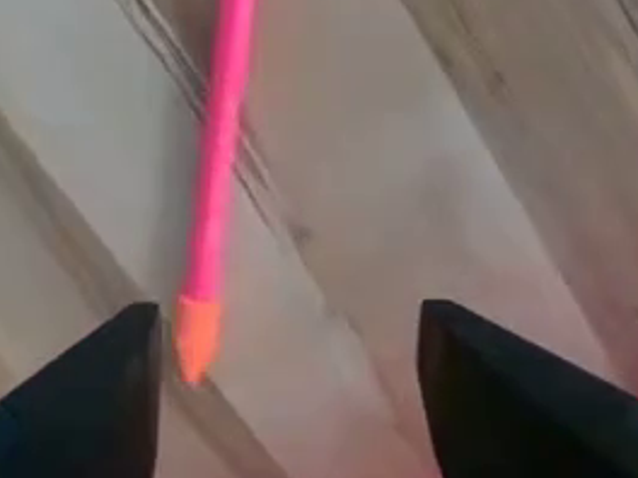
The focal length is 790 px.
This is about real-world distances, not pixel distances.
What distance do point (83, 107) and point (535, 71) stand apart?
0.10 m

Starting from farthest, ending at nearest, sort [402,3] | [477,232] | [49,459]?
[477,232], [402,3], [49,459]

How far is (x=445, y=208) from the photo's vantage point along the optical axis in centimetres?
18.5

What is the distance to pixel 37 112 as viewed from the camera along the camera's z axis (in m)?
0.17

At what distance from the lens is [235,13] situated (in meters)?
0.16

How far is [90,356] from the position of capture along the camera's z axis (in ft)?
0.28

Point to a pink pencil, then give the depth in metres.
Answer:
(233, 63), 0.165 metres

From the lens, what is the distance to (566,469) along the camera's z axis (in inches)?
2.90

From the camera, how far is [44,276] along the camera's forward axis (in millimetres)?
189

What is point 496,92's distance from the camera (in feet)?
0.57

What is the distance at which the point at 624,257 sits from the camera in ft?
0.63

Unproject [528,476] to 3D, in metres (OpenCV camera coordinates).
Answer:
(0.020, 0.023, 0.080)

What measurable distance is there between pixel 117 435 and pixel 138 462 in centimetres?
1.3

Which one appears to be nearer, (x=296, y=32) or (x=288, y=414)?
(x=296, y=32)

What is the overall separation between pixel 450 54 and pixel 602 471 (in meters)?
0.12

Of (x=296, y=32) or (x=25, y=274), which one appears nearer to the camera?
(x=296, y=32)

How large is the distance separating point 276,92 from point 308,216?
0.03 metres

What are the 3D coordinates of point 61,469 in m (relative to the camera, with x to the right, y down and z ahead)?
(-0.020, 0.018, 0.061)
